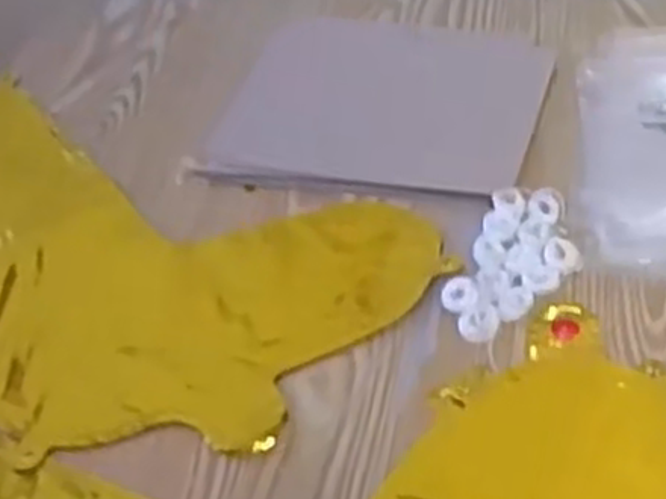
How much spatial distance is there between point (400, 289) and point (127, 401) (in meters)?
0.153

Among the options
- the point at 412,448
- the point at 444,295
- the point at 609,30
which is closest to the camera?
the point at 412,448

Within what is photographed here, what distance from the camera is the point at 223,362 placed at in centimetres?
57.9

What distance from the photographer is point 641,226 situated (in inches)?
23.69

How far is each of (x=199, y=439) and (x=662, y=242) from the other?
0.277m

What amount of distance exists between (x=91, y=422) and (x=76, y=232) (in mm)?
156

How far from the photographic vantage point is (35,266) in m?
0.671

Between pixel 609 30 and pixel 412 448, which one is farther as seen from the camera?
pixel 609 30

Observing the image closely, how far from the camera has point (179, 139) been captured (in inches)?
29.03

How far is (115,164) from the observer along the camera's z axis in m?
0.724

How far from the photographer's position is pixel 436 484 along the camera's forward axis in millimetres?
504

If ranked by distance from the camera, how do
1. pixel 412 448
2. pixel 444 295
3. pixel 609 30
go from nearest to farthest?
1. pixel 412 448
2. pixel 444 295
3. pixel 609 30

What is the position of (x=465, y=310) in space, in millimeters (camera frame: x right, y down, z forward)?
(74, 33, 568)

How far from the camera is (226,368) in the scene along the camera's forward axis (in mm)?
576

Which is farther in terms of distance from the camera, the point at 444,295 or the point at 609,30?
the point at 609,30

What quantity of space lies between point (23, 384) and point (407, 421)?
0.211 m

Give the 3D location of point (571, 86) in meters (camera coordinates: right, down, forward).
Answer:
(0.170, -0.116, 0.714)

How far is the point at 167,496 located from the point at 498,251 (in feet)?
0.717

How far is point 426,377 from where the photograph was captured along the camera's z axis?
21.72 inches

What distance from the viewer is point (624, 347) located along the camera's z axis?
54.1 cm

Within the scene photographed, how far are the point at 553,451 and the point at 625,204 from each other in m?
0.179

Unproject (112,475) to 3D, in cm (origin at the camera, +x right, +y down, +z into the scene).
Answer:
(-10.2, 10.7, 53.9)

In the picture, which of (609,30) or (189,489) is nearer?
(189,489)
